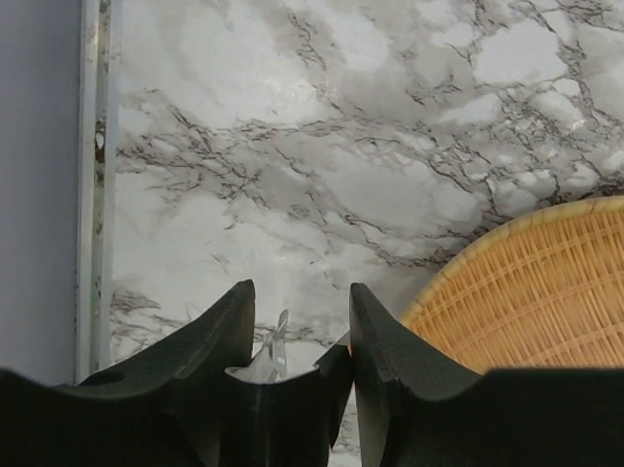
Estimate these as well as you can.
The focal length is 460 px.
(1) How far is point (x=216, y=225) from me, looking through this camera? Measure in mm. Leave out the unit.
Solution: 342
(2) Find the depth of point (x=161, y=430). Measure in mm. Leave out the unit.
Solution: 62
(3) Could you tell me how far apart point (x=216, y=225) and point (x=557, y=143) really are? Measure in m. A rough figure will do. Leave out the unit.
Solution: 0.25
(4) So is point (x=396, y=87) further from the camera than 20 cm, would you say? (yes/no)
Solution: Yes
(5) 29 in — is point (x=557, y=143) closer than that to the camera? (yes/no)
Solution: Yes
